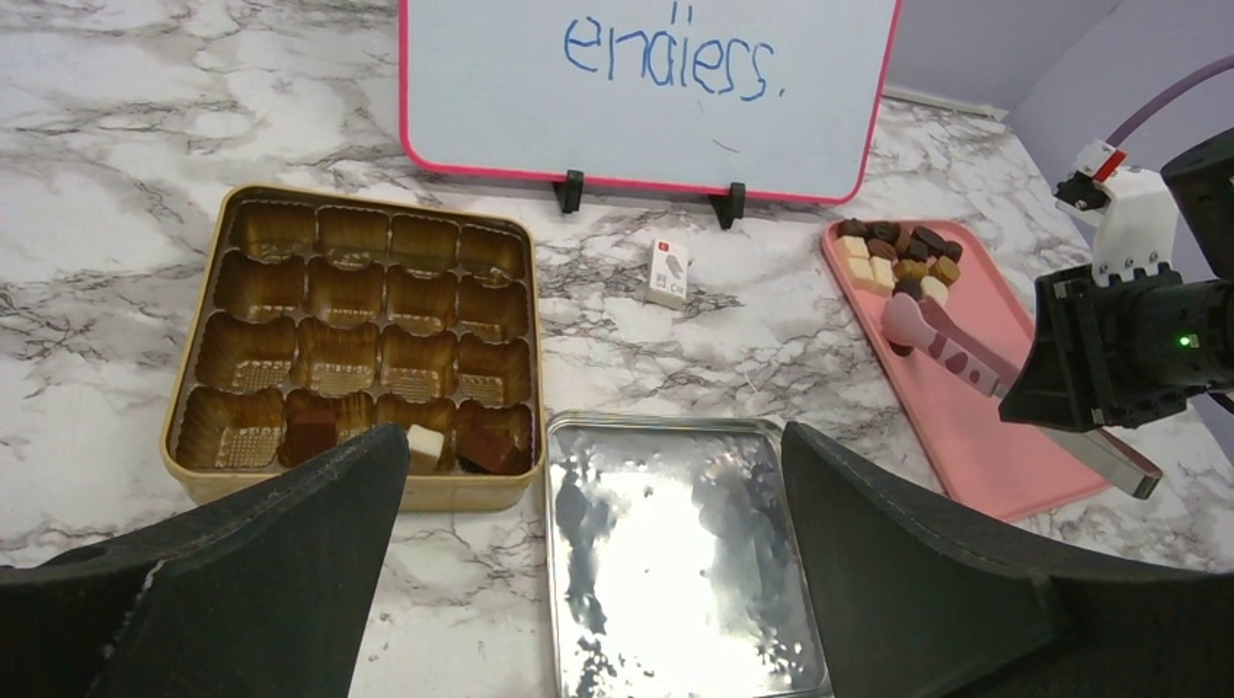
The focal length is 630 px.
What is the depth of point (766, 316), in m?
0.535
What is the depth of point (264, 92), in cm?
47.3
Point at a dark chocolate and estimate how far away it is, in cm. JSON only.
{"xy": [310, 436], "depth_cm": 32.6}
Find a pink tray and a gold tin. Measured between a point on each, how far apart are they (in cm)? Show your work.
Pink tray: pixel (1004, 468), depth ≈ 53.9 cm
Gold tin: pixel (365, 320), depth ≈ 39.3 cm
Gap in the image plane ≈ 50.4 cm
Depth gap = 53.9 − 39.3 = 14.6 cm
Distance = √(gap in the image plane² + depth gap²) = √(50.4² + 14.6²) = 52.5 cm
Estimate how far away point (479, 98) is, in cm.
45.8
